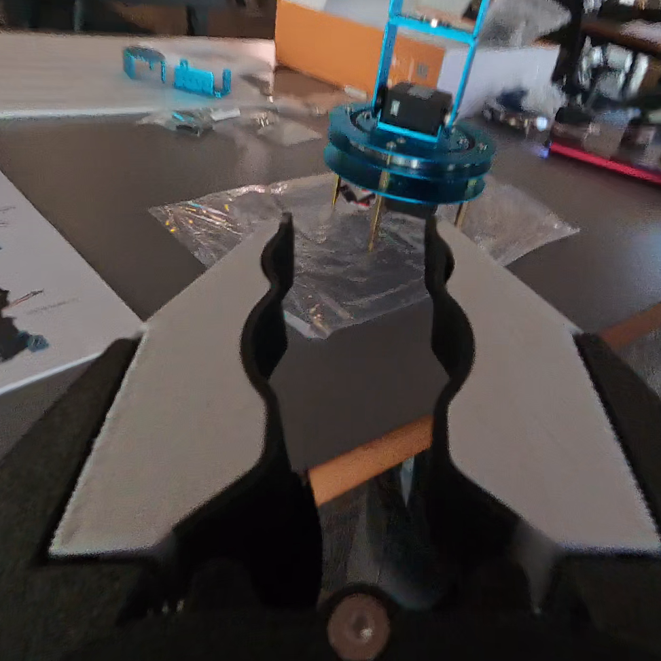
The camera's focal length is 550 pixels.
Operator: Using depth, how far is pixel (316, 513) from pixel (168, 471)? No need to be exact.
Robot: 0.18 m
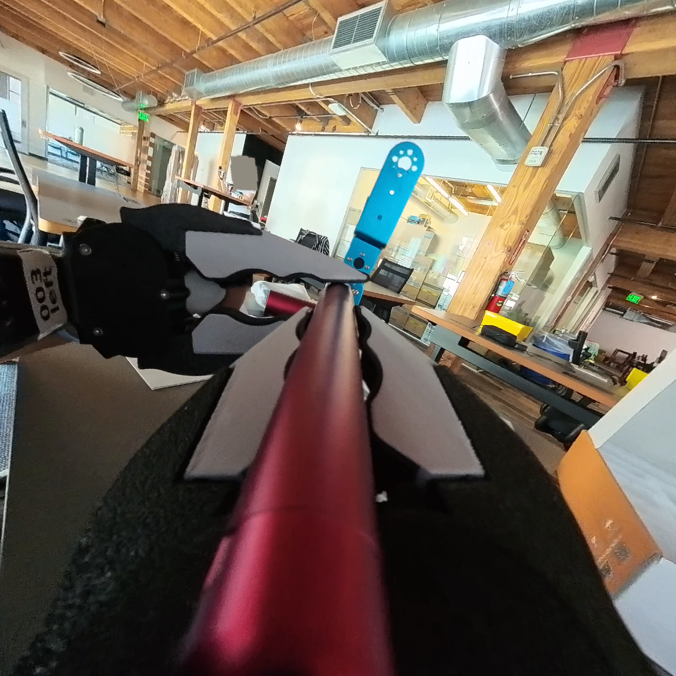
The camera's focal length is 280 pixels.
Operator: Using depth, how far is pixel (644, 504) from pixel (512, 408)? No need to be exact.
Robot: 3.23 m
